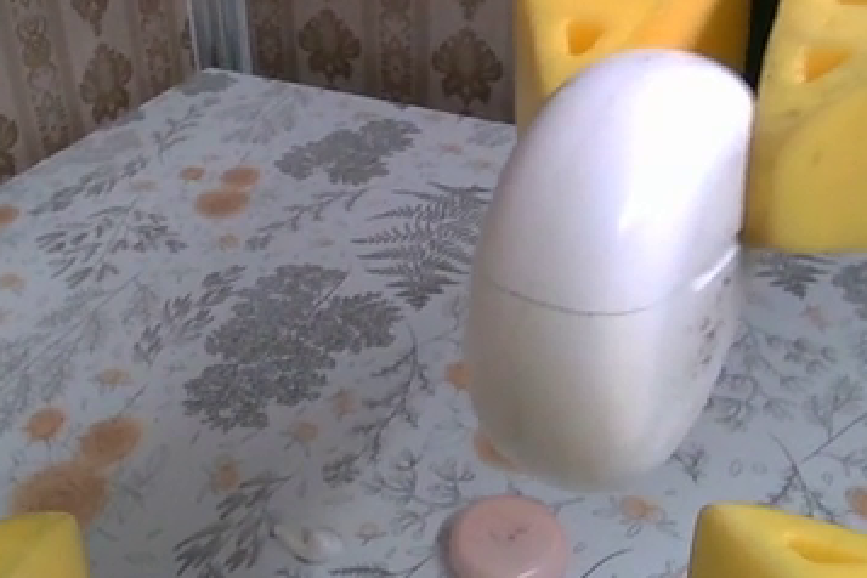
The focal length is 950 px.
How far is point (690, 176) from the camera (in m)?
0.088
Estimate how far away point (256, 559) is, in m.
0.411
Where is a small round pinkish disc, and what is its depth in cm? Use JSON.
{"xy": [511, 554], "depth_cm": 38.6}
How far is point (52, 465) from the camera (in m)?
0.465
